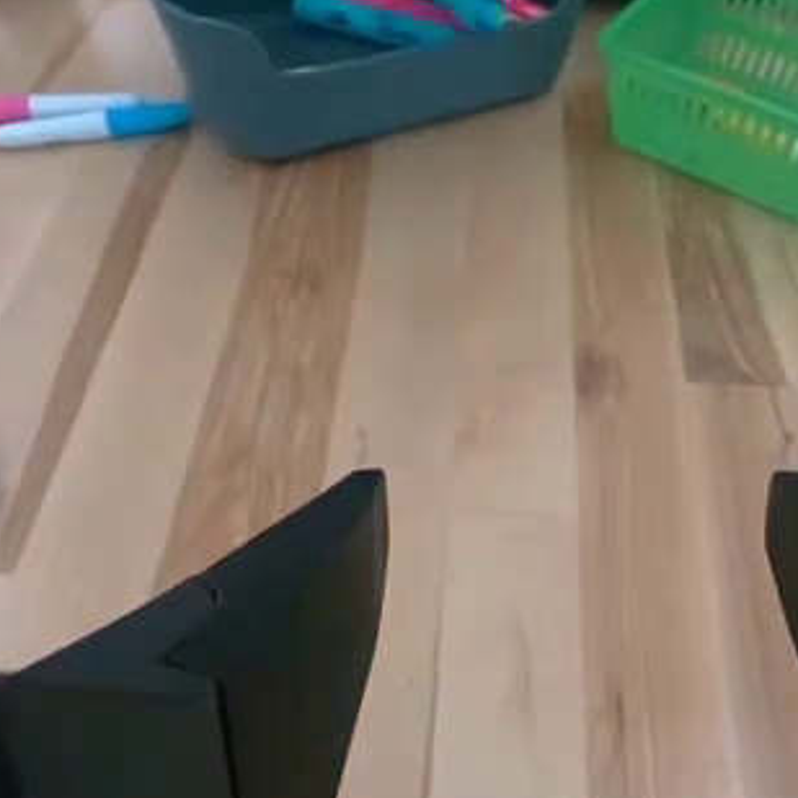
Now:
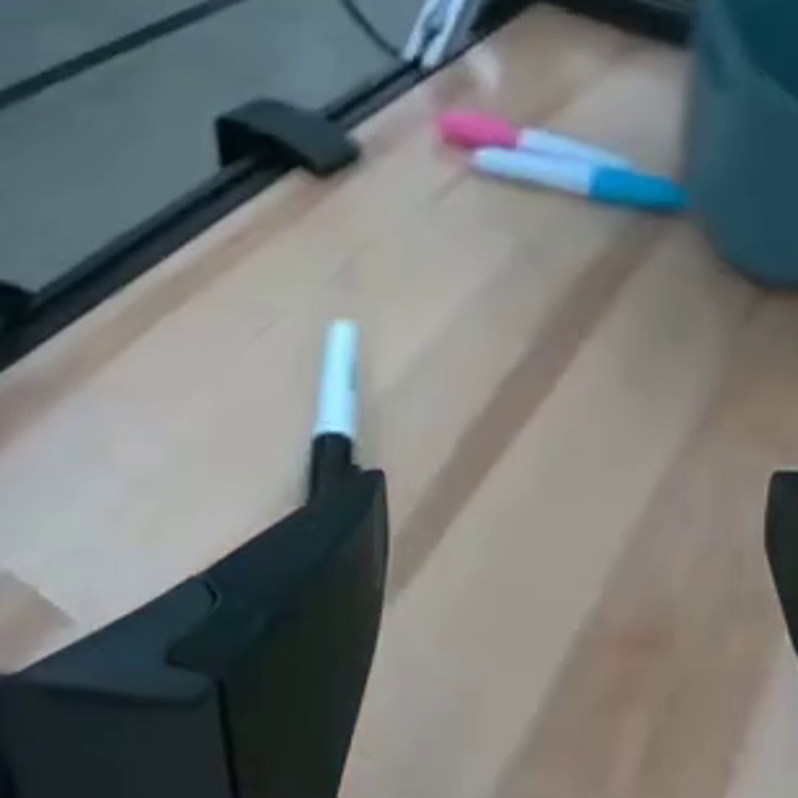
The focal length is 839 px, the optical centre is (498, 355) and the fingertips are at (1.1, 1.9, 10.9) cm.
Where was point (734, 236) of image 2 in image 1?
[232, 132]
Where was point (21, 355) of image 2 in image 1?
out of view
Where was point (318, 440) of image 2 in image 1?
out of view
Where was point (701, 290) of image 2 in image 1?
[223, 185]
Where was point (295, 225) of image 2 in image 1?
out of view
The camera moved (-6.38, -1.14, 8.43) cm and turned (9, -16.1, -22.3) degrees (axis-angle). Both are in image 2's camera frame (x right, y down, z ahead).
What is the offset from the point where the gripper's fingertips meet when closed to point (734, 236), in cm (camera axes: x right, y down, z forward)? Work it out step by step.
In image 1: (232, 132)
Lens distortion: small
With the camera's turn undone = (232, 132) rotated by (-9, 16.1, 22.3) degrees = (547, 237)
Parallax in x = 547 - 734 = -187 px
Pixels from centre = 547 - 498 = 49 px
Depth = (focal length * move right - pixels from centre * move ahead) / parallax = (839 * (-6.38) - 49 * 8.43) / (-187) = (-5352.82 - 413.07) / (-187) = -5765.89 / (-187) = 30.8 cm
Right of the camera = (x - centre x) * depth / focal length = (734 - 498) * 30.8 / 839 = 8.7 cm
Down from the camera = (y - centre y) * depth / focal length = (236 - 355) * 30.8 / 839 = -4.4 cm
Offset = (right, down, depth) - fingertips = (8.7, -4.4, 30.8) - (1.1, 1.9, 10.9) = (7.6, -6.3, 19.9) cm
Is that point where the fingertips would close? no
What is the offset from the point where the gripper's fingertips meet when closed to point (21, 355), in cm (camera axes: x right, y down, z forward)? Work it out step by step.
In image 1: out of view, so can't triangulate
Estimated depth ≈ 25.3 cm
Right of the camera = (x - centre x) * depth / focal length = (21 - 498) * 25.3 / 839 = -14.4 cm
Down from the camera = (y - centre y) * depth / focal length = (355 - 355) * 25.3 / 839 = 0.0 cm
Offset = (right, down, depth) - fingertips = (-14.4, 0.0, 25.3) - (1.1, 1.9, 10.9) = (-15.5, -1.9, 14.4) cm
Is that point where the fingertips would close? no
